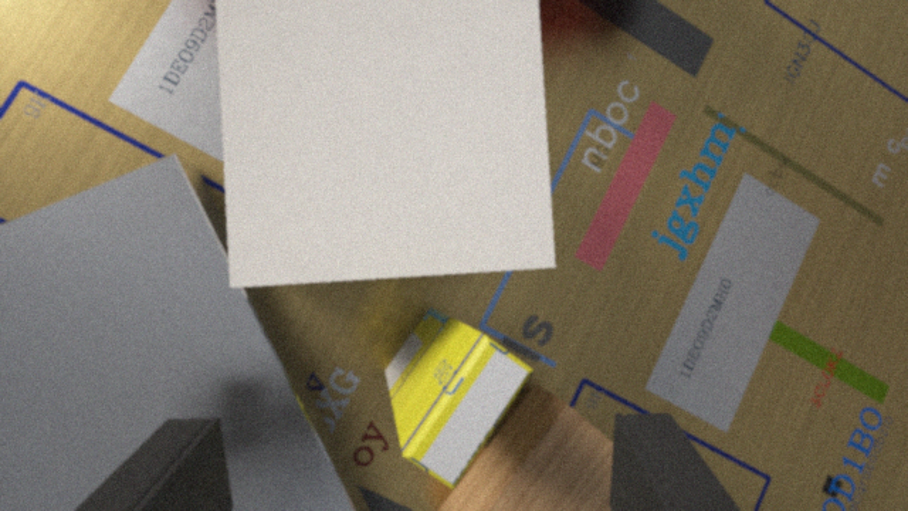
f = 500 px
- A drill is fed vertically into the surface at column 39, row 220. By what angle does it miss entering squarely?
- 0 deg.
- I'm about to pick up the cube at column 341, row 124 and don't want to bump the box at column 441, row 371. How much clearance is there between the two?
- 1cm.
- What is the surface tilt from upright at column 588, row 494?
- 90 deg.
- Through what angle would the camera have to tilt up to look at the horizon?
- 80 deg.
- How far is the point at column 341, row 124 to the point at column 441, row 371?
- 4cm.
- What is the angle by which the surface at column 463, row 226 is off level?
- 0 deg.
